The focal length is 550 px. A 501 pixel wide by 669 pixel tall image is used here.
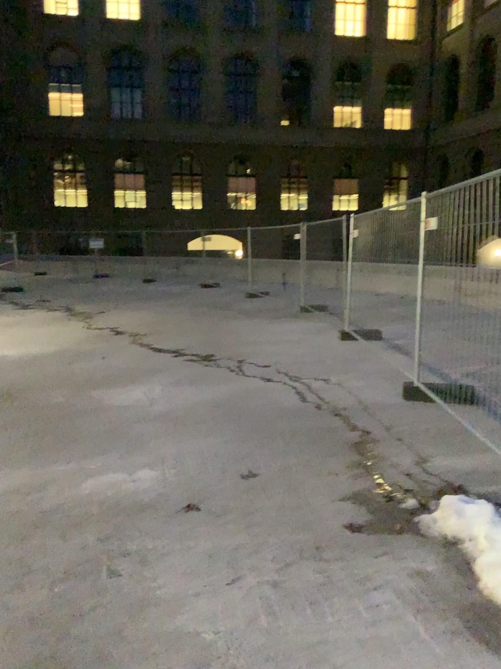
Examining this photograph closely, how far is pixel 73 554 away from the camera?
2652mm

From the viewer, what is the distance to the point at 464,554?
8.57 feet

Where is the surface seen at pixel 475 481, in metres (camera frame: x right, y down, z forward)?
(1.41, 0.96, 3.45)

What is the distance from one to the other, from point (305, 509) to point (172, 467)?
103 cm

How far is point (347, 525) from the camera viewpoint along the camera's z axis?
2941 mm

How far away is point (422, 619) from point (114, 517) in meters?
1.65

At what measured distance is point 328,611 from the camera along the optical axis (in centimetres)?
224

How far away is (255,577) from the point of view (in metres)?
2.47

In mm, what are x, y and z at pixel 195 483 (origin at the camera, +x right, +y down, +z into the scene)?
(-339, 984, 3482)

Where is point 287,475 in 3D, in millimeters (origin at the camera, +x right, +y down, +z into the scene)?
(245, 967, 3604)

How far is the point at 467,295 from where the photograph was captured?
422 centimetres

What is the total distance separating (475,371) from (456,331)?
35 cm

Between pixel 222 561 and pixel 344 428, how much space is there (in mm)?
2155

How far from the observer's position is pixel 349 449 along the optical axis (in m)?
4.07

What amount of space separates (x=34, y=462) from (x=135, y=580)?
5.59 ft

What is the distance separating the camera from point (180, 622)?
2180mm

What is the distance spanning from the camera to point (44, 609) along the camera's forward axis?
2.25 m
